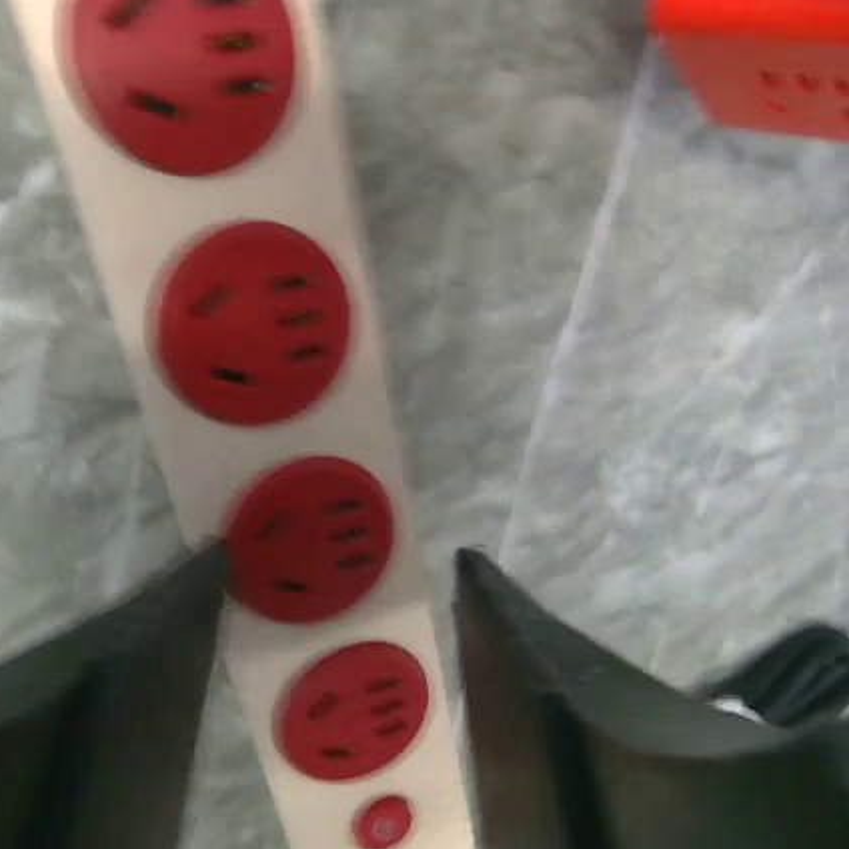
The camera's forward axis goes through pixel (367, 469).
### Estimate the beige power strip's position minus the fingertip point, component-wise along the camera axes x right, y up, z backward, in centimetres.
(-2.2, 7.7, 2.6)

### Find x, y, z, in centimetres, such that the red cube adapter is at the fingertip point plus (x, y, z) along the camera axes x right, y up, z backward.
(8.6, 8.7, 1.7)

